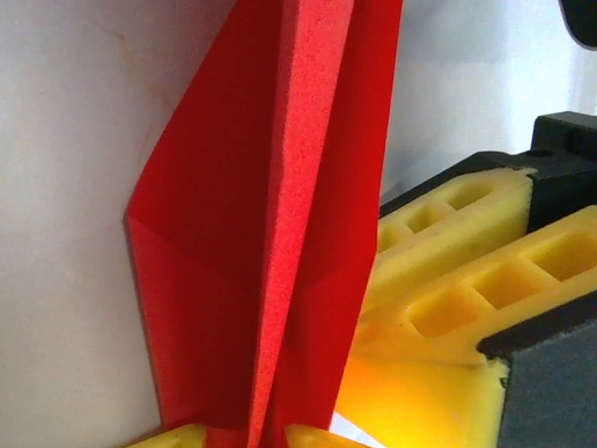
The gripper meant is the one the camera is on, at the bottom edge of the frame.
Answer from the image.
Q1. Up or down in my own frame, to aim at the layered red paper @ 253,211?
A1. up

